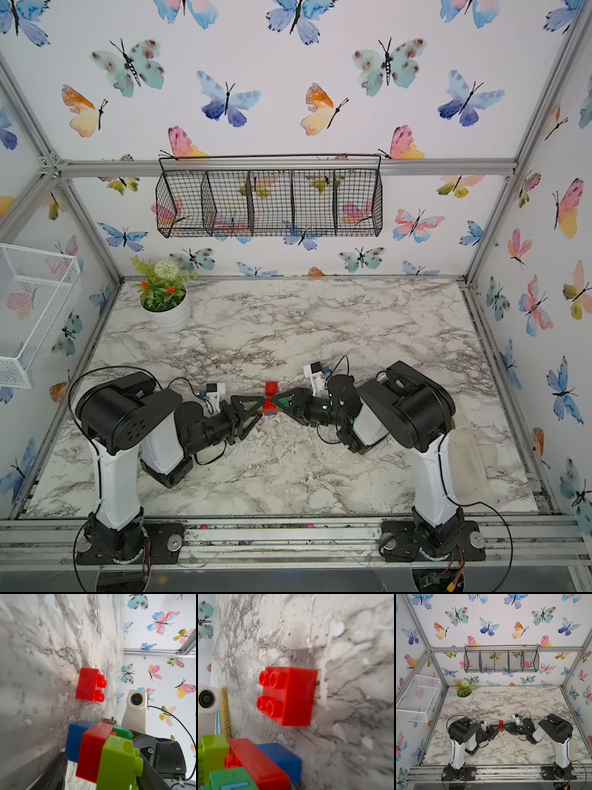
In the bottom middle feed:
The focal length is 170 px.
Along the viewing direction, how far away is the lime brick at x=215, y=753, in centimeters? approximately 10.6 cm
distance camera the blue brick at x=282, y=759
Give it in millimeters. approximately 107 mm
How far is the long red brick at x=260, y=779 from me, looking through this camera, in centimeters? approximately 7.9 cm
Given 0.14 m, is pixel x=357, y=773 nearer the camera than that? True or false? true
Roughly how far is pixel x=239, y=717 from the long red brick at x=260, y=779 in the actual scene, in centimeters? approximately 15.8 cm
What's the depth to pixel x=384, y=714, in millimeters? approximately 76 mm
